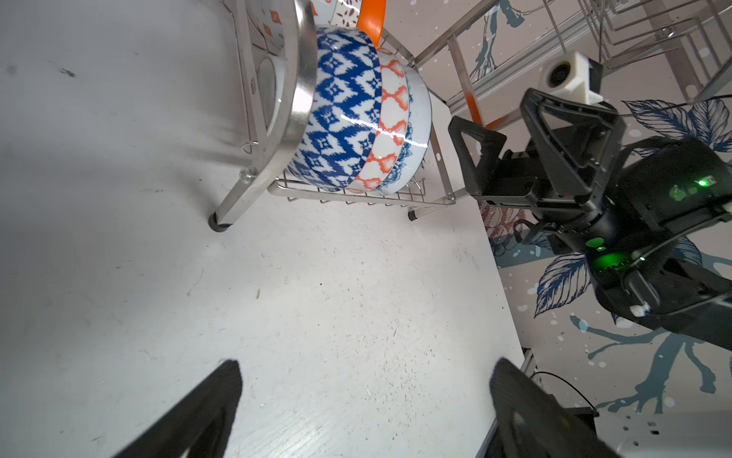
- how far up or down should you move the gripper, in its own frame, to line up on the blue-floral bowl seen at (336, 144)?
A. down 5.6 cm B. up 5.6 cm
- B
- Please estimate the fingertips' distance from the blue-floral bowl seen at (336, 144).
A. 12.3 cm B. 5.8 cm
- A
